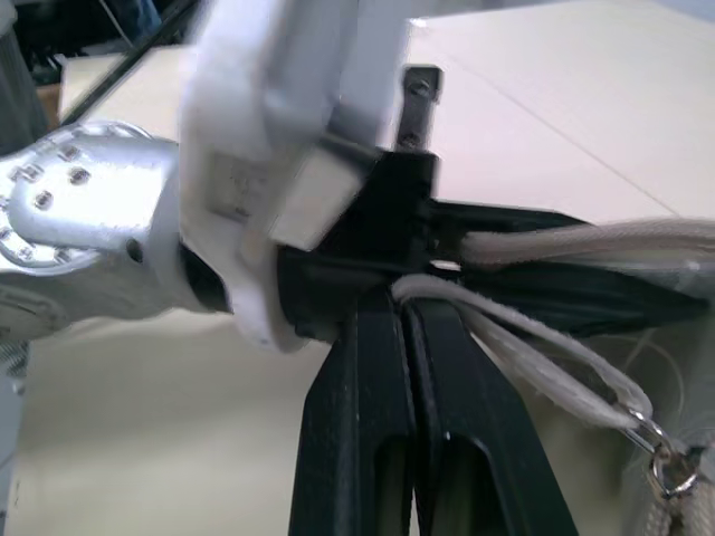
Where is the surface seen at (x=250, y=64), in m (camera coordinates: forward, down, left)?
(0.065, -0.030, 0.015)

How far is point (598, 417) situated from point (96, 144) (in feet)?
0.519

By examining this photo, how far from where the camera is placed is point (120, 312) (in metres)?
0.156

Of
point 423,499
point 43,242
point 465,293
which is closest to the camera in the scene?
point 423,499

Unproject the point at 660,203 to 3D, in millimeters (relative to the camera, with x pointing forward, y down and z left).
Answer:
(301, -44, -212)

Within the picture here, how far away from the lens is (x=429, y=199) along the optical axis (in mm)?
111

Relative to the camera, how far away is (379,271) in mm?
100

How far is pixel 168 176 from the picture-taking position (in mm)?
130

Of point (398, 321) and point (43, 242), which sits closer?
point (398, 321)

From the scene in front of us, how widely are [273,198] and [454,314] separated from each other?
0.040 m

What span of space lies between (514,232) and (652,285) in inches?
1.26

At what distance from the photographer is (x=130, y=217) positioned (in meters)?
0.128

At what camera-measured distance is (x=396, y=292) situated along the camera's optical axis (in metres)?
0.087

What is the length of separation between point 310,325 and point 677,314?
8.8 cm

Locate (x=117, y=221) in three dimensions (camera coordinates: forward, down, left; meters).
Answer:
(0.129, -0.013, 0.069)

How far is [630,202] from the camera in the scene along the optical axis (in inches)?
11.88

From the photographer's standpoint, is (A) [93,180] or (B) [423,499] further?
(A) [93,180]

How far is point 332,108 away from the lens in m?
0.072

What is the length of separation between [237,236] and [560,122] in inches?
14.56

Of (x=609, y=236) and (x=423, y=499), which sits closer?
(x=423, y=499)

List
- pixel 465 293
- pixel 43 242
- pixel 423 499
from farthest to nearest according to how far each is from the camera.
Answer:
1. pixel 43 242
2. pixel 465 293
3. pixel 423 499

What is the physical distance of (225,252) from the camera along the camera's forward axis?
0.100 m

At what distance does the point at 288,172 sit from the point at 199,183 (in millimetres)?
19
